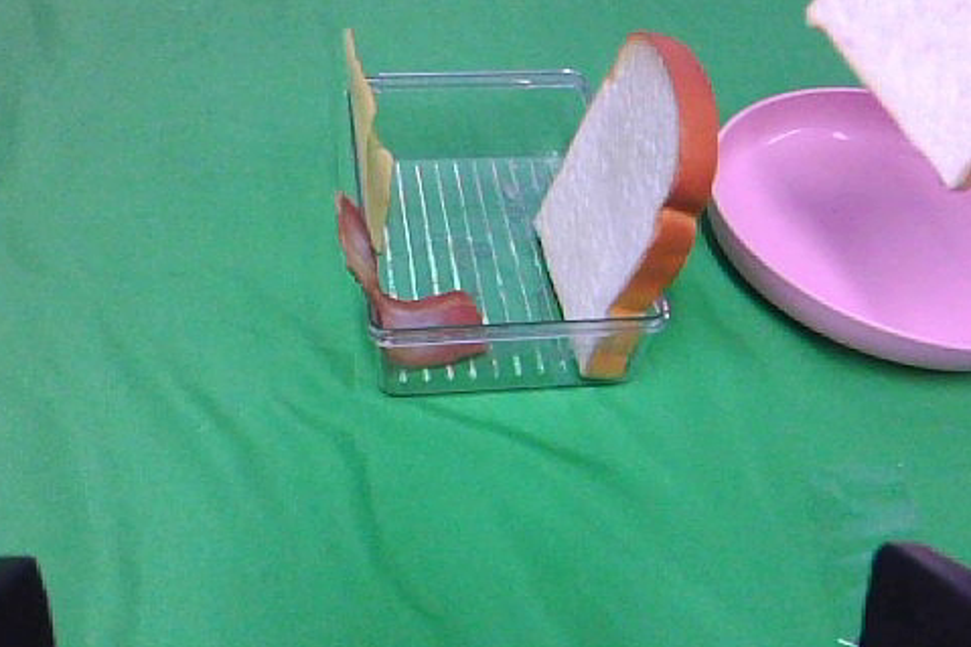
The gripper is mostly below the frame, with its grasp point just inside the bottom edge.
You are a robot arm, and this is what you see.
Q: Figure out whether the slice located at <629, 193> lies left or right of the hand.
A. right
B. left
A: A
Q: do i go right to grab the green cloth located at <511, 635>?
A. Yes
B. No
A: A
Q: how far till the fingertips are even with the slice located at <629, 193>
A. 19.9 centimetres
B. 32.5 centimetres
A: B
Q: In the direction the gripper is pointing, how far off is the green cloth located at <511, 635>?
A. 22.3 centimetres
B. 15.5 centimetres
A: A
